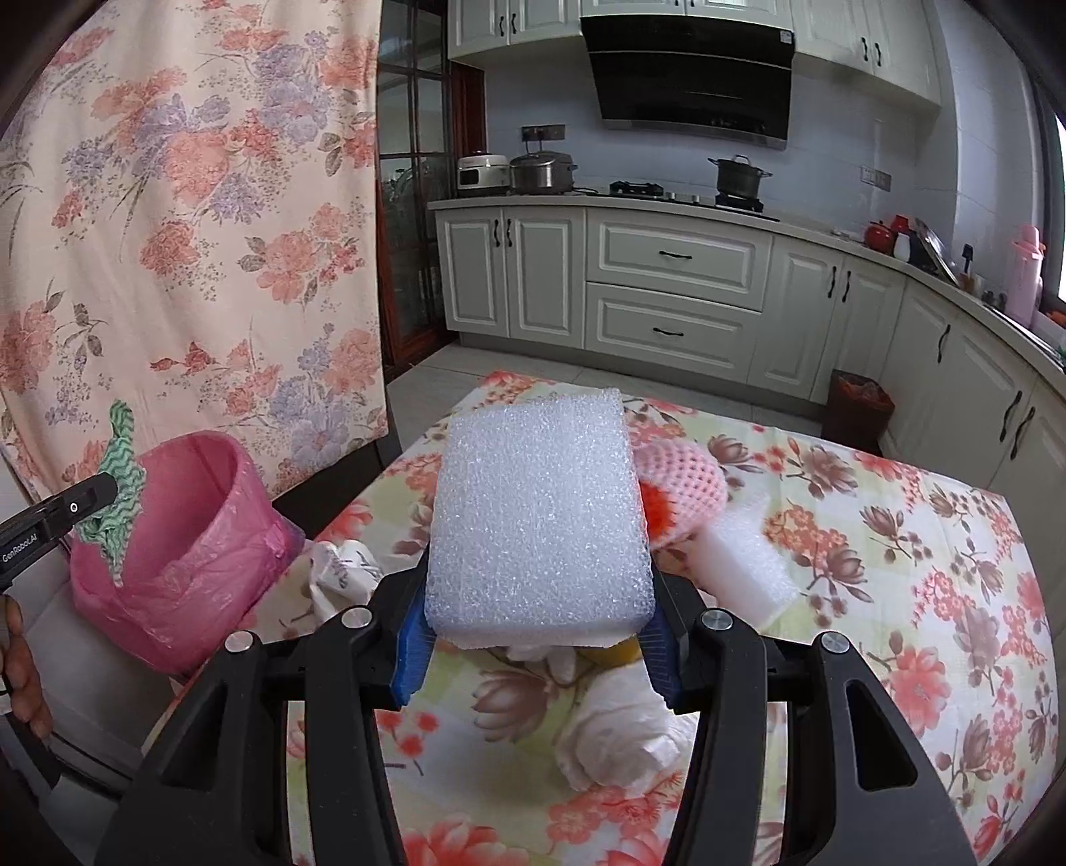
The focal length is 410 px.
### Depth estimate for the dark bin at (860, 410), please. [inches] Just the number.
44.9

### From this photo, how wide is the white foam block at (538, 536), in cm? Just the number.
5.2

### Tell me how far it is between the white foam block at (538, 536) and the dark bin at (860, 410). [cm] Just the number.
157.6

